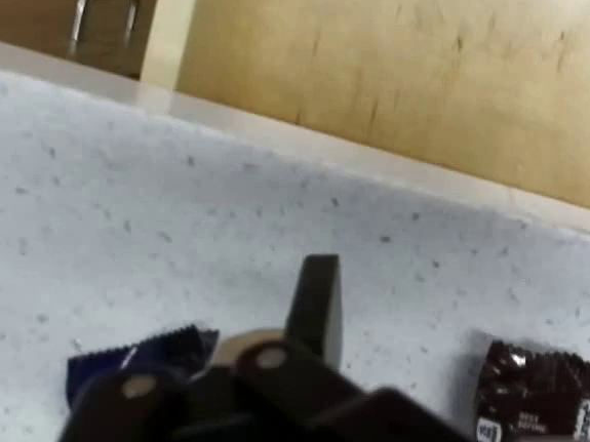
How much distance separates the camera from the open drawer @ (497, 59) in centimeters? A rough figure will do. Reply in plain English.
The range from the camera to the open drawer @ (497, 59) is 34 cm.
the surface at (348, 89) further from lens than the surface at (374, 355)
yes
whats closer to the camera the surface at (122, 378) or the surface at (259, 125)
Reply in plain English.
Of the surface at (122, 378) and the surface at (259, 125), the one in front from the camera's view is the surface at (122, 378).
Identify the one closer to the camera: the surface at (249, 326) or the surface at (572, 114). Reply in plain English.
The surface at (249, 326) and the surface at (572, 114) differ in depth, and the closer of them is the surface at (249, 326).
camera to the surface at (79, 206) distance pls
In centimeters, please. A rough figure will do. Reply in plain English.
Judging by eye, the surface at (79, 206) is 22 cm from the camera.
